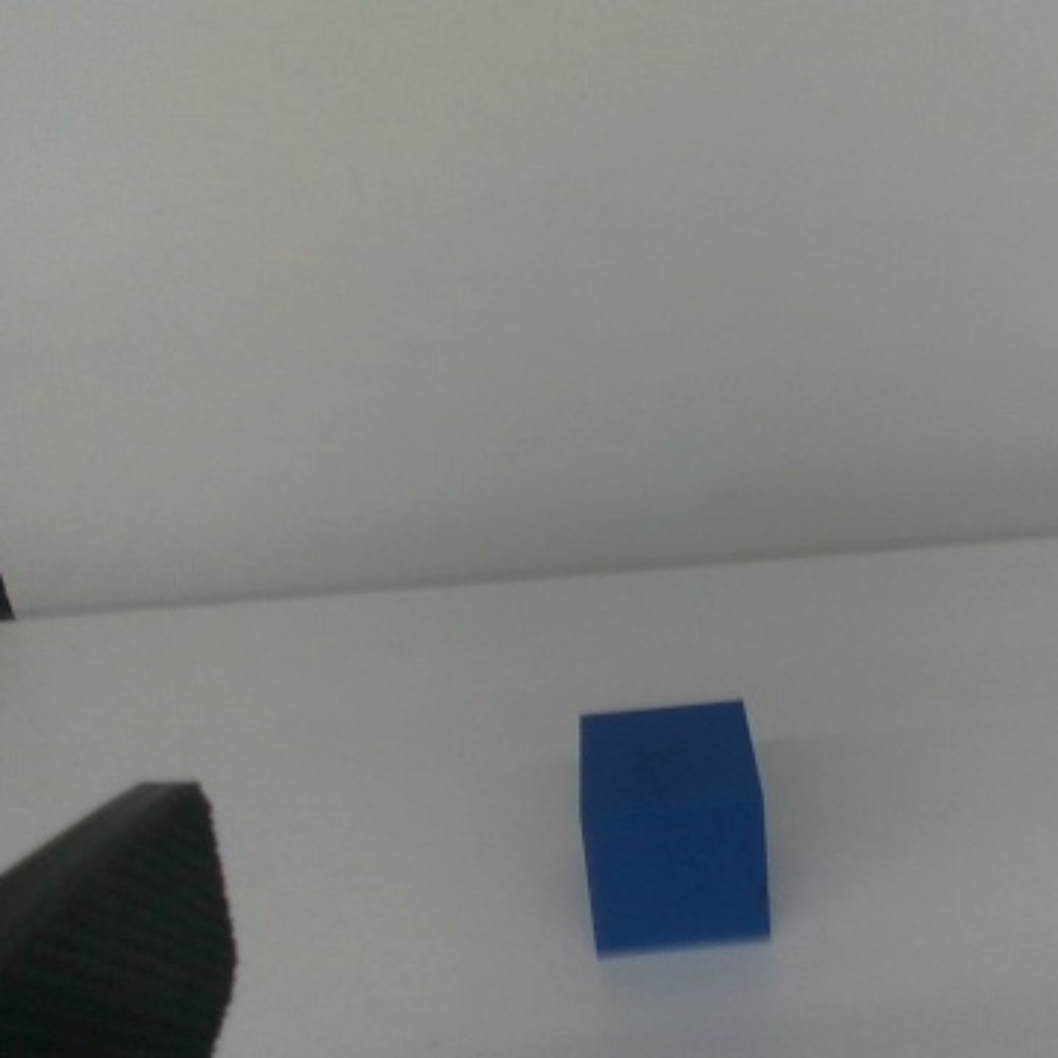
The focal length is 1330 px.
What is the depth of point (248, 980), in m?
0.375
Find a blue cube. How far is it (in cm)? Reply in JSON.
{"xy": [668, 759], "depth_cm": 36.9}
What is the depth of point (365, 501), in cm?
61.1
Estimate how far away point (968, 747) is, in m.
0.456
